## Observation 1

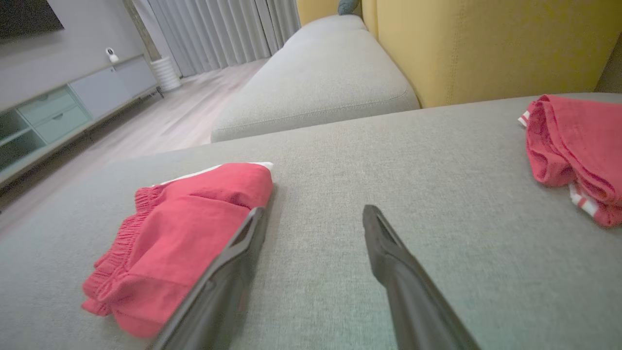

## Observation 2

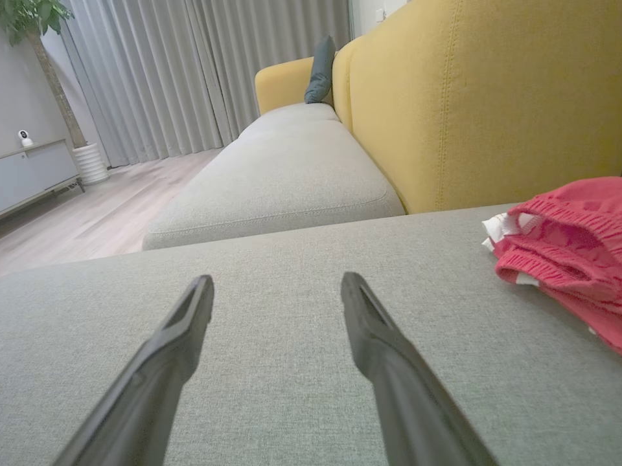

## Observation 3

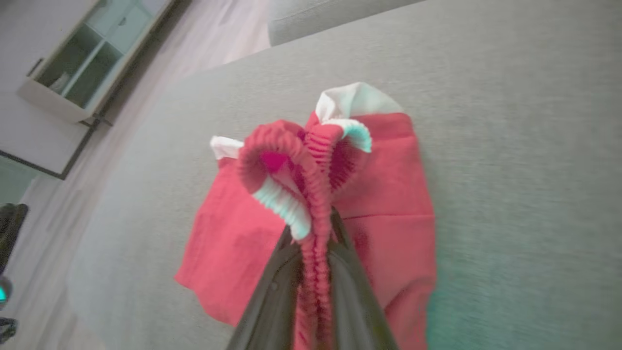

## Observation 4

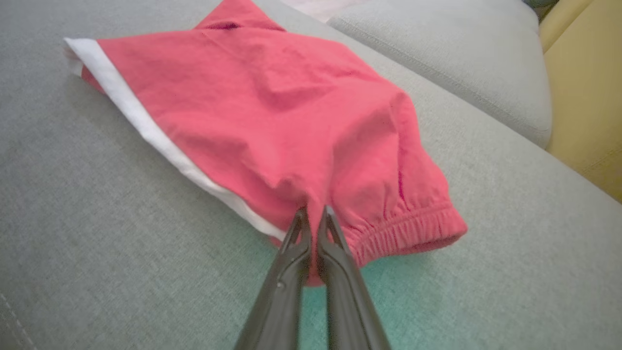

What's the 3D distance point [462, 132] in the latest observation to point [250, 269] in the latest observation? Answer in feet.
roughly 0.8 ft
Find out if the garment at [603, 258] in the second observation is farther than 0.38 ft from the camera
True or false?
true
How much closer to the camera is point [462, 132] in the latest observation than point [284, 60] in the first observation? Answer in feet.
2.3 ft
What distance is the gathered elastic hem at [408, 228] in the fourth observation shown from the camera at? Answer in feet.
roughly 0.4 ft
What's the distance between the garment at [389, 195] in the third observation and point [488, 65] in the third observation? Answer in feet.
roughly 0.5 ft
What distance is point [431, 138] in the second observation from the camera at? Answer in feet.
roughly 1.8 ft
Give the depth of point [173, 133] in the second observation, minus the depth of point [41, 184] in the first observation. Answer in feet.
7.0 ft
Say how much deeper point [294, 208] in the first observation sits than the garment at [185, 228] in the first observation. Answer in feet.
roughly 0.2 ft
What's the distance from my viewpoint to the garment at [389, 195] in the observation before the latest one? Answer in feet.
roughly 0.4 ft
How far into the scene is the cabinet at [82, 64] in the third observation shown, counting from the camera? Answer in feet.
roughly 5.3 ft
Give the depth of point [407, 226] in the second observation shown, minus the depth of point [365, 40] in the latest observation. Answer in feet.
-0.3 ft
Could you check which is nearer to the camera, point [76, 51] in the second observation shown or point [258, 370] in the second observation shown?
point [258, 370] in the second observation shown
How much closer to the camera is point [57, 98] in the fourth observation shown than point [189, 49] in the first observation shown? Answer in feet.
10.9 ft
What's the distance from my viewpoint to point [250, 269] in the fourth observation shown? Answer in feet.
roughly 0.4 ft
